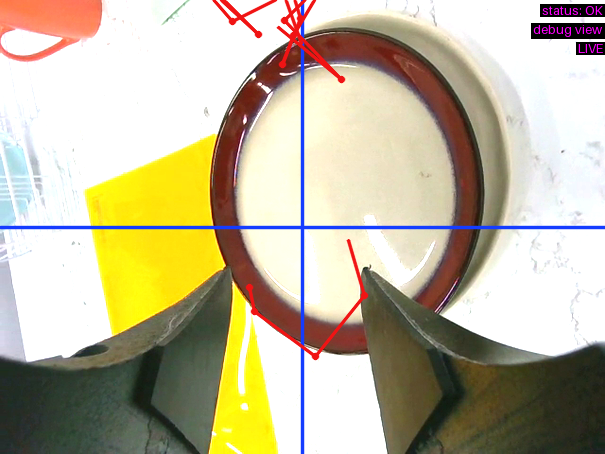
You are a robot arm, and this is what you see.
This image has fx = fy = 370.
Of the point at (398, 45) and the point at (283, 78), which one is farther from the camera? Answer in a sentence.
It would be the point at (283, 78).
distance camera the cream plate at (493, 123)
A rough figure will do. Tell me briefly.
About 195 millimetres from the camera.
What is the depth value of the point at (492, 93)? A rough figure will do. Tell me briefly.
Roughly 190 millimetres from the viewpoint.
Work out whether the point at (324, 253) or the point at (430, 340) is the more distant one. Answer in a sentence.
I think the point at (324, 253).
